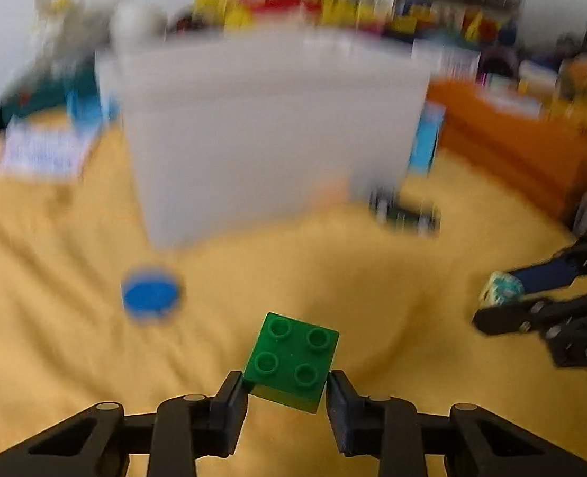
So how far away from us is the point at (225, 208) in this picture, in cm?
29.0cm or so.
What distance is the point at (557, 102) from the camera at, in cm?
Looks like 43.0cm.
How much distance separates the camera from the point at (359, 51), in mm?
That's 388mm.
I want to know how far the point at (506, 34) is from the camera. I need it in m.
The point at (506, 34) sits about 0.562m away.
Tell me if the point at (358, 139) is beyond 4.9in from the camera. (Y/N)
Y
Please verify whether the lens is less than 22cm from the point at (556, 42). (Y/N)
N
